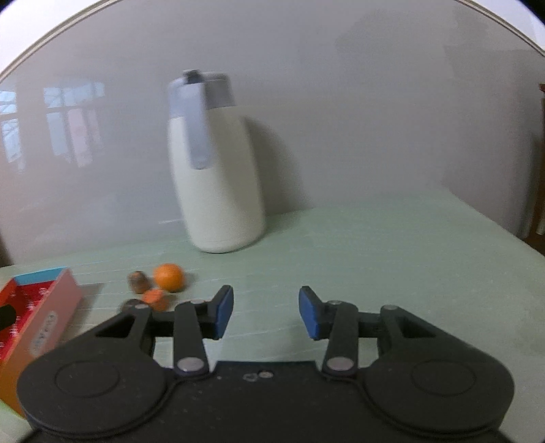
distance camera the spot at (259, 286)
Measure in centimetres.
30.5

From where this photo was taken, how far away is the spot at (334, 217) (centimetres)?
44.2

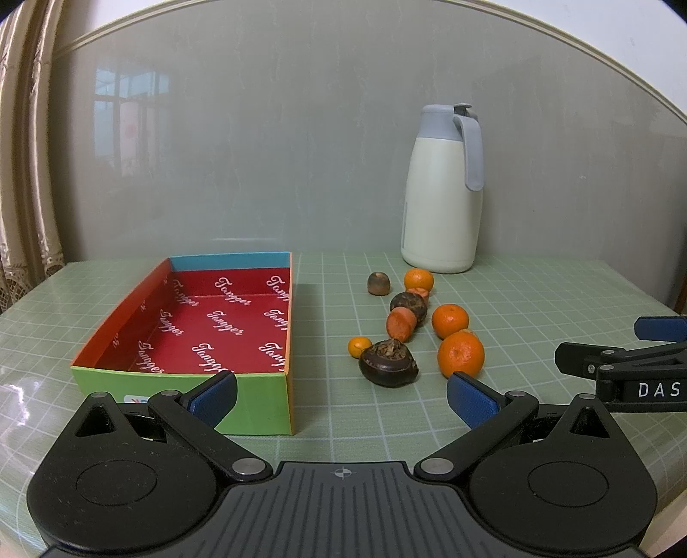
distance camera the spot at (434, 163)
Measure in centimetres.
43.8

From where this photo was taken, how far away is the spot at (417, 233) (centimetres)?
49.3

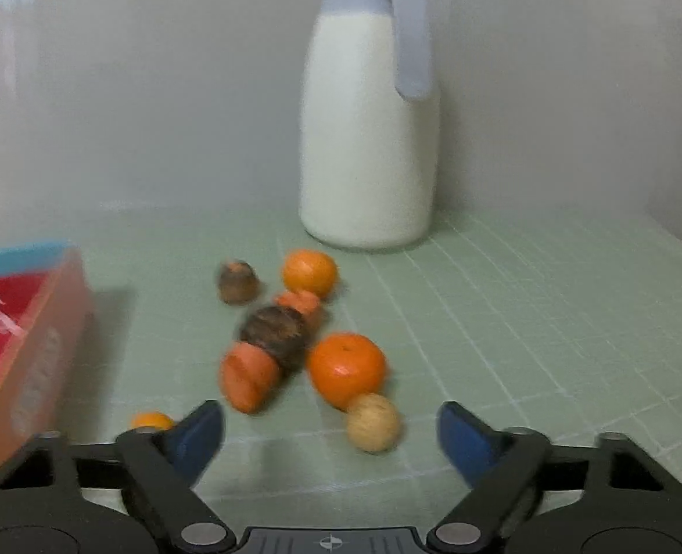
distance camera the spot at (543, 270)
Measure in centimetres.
38.3

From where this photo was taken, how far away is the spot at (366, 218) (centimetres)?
38.0

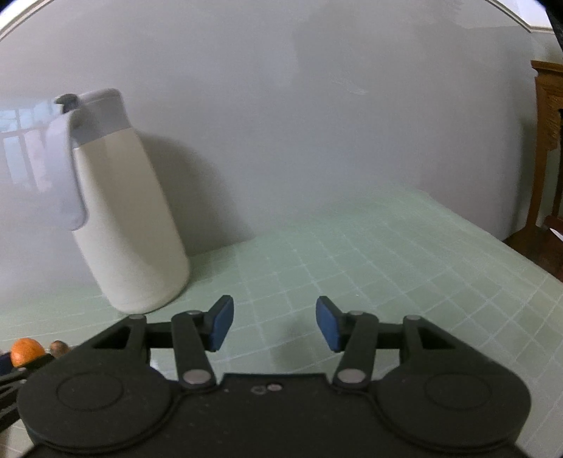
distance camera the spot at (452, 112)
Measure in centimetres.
41.3

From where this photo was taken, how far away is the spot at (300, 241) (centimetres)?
38.0

